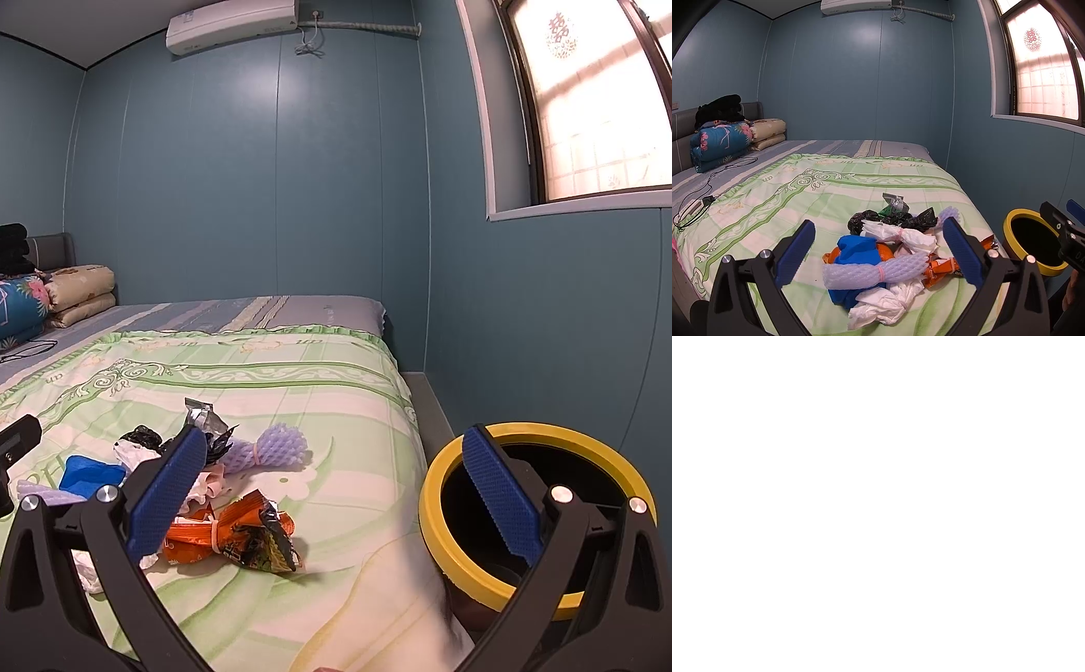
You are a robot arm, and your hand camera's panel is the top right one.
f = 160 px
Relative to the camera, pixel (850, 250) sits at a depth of 0.7 feet.
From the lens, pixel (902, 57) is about 4.6 feet away.
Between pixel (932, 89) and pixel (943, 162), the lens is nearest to pixel (932, 89).
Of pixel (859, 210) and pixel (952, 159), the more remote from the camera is pixel (952, 159).
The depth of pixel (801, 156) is 3.0 feet.
